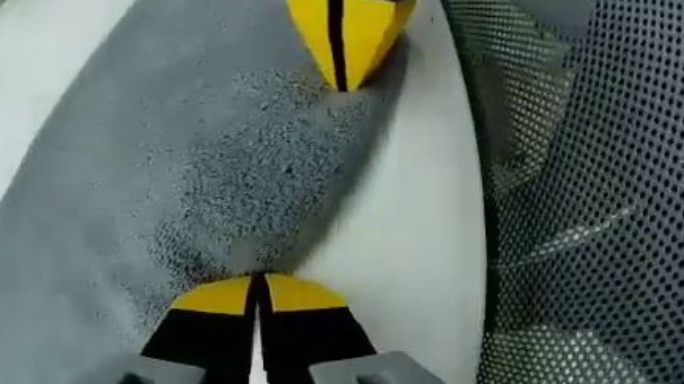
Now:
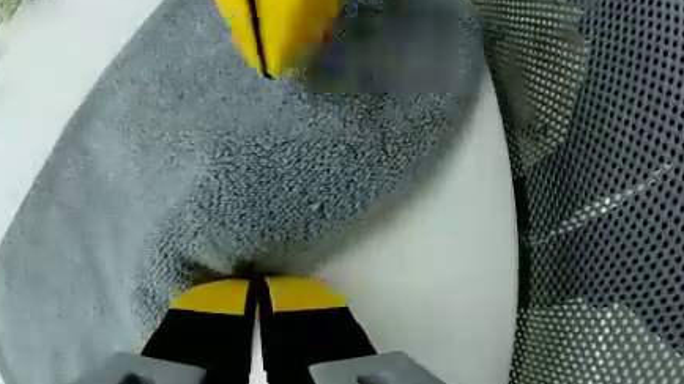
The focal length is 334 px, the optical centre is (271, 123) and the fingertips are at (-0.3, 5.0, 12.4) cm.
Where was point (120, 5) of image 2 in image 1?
[111, 6]
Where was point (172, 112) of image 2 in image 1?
[157, 111]
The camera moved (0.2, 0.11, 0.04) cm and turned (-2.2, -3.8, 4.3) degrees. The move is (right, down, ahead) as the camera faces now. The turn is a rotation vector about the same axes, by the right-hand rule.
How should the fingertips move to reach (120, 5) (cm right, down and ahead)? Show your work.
Match in image 1: (111, 6)
Lens distortion: too large to triangulate
Estimated depth ≈ 27.7 cm
Right of the camera ≈ -14.2 cm
Down from the camera ≈ -11.1 cm
Offset = (right, down, depth) - fingertips = (-14.2, -11.1, 27.7) - (-0.3, 5.0, 12.4) = (-13.9, -16.1, 15.3) cm
If I closed now, would that point be between the fingertips? no
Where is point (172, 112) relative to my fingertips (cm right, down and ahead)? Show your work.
Match in image 1: (157, 111)
Lens distortion: small
Corrected for the turn = (157, 111) rotated by (2.2, 3.8, -4.3) degrees = (180, 106)
Shift in x = 180 - 172 = 8 px, too small to triangulate
Estimated depth ≈ 17.2 cm
Right of the camera ≈ -5.3 cm
Down from the camera ≈ -0.6 cm
Offset = (right, down, depth) - fingertips = (-5.3, -0.6, 17.2) - (-0.3, 5.0, 12.4) = (-5.0, -5.6, 4.8) cm
If I closed now, would that point be between the fingertips? no
